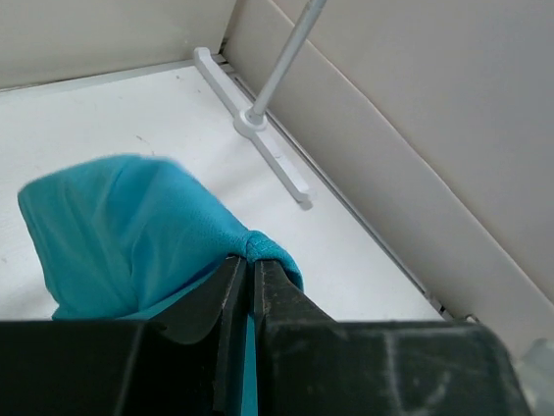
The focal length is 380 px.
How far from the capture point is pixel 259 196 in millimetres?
636

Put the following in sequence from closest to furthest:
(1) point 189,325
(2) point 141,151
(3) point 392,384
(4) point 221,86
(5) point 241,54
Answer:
(3) point 392,384
(1) point 189,325
(2) point 141,151
(4) point 221,86
(5) point 241,54

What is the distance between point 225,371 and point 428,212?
2.240ft

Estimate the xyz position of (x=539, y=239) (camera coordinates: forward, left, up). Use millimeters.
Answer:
(607, -412, -50)

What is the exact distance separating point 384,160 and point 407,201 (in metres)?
0.09

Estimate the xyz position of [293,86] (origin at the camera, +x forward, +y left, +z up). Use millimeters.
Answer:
(764, -33, 240)

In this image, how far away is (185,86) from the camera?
69.5cm

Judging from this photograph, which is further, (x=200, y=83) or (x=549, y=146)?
(x=200, y=83)

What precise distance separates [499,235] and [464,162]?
137mm

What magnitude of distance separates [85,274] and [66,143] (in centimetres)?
37.8

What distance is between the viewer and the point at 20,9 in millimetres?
464

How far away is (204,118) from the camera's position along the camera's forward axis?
0.67 m

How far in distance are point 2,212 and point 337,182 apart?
570mm

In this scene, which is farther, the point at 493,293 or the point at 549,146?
the point at 493,293

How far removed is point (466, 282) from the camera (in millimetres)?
704

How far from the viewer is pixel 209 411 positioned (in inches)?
2.58

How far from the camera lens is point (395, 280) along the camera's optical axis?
2.261ft

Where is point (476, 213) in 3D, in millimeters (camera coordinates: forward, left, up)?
(649, -334, -9)

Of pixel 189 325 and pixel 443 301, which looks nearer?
pixel 189 325

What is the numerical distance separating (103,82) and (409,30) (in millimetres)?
491

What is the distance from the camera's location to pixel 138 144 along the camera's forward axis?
573 mm

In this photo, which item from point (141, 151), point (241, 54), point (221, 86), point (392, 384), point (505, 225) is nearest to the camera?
point (392, 384)

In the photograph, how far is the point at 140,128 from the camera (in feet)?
1.95
